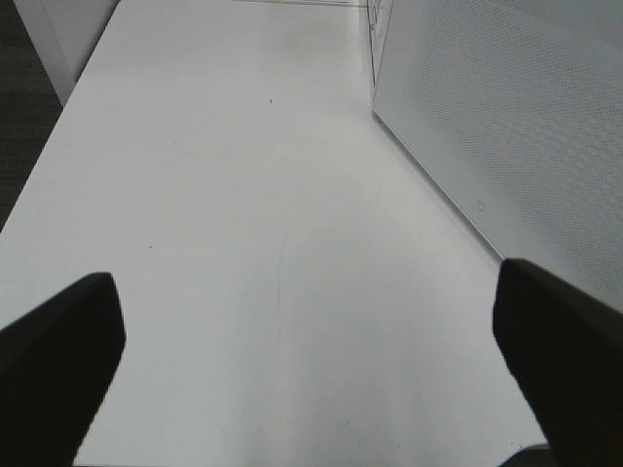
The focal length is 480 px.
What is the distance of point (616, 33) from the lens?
0.897 ft

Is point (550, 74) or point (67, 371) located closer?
point (67, 371)

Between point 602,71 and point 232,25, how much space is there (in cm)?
50.6

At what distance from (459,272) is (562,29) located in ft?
0.707

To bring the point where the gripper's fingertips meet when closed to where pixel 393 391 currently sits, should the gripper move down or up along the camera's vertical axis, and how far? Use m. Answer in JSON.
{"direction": "down", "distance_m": 0.105}

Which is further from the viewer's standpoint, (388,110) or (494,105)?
(388,110)

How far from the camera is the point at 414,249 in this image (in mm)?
449

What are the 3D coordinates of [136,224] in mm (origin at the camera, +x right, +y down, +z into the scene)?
(-163, 12, 454)

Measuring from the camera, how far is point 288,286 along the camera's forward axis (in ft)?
1.376

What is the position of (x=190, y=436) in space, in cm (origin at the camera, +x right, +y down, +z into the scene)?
(-8.4, 15.8, 34.2)

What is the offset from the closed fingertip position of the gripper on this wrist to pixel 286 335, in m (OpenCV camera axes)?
(-0.019, 0.069, 0.270)

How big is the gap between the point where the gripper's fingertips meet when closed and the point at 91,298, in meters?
0.051

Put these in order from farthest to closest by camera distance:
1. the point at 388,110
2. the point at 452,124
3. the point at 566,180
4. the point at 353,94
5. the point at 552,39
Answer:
1. the point at 353,94
2. the point at 388,110
3. the point at 452,124
4. the point at 566,180
5. the point at 552,39

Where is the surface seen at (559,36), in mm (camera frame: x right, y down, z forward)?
(159, -111, 308)

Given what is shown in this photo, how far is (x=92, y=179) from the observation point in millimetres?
486

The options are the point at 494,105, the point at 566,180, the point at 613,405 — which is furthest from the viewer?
the point at 494,105

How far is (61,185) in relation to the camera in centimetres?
47.9

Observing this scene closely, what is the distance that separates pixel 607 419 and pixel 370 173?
0.432m

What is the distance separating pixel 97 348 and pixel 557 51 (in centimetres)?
32.0

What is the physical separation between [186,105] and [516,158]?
1.203 ft

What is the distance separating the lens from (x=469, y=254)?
0.449 m

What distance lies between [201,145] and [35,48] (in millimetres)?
227

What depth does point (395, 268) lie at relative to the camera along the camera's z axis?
436 mm

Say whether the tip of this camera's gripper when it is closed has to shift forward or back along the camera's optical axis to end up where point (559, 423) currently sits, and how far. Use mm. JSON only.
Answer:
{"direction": "back", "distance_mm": 23}

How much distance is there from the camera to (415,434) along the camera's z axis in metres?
0.349

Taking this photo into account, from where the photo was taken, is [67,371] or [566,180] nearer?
[67,371]

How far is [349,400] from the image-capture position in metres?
0.361
